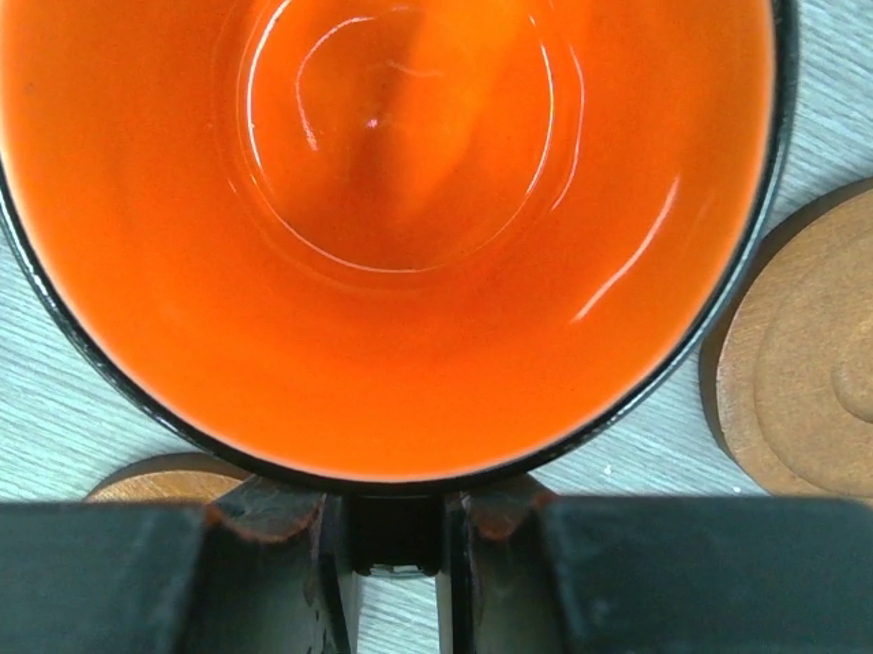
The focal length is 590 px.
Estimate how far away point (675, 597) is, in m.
0.03
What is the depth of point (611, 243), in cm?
9.6
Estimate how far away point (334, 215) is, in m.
0.14
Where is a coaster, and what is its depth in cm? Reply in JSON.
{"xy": [849, 354], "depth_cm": 17.7}
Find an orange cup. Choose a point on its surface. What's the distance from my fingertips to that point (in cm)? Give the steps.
Where the fingertips would meet: at (398, 406), depth ≈ 14.9 cm
Orange cup: at (382, 214), depth ≈ 14.7 cm
Forward = object depth - fingertip depth = 14.7 - 14.9 = -0.2 cm
Right of the fingertips ≈ -0.4 cm
Down from the fingertips ≈ -4.8 cm
Straight-line distance = √(forward² + right² + down²) = √((-0.2)² + (-0.4)² + (-4.8)²) = 4.8 cm
